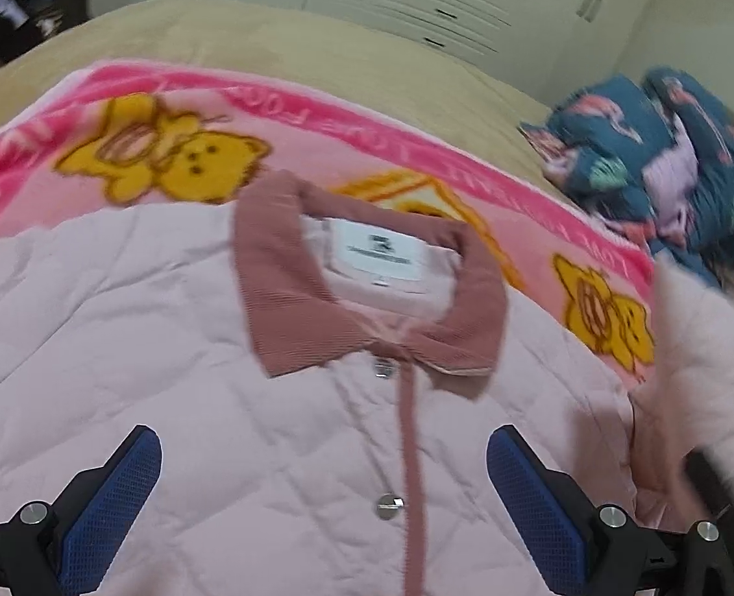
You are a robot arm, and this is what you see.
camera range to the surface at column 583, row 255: 55 cm.
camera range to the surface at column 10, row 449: 13 cm.
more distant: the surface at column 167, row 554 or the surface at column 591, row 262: The surface at column 591, row 262.
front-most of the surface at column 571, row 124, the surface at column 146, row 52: The surface at column 146, row 52.
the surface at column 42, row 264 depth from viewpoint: 20 cm.
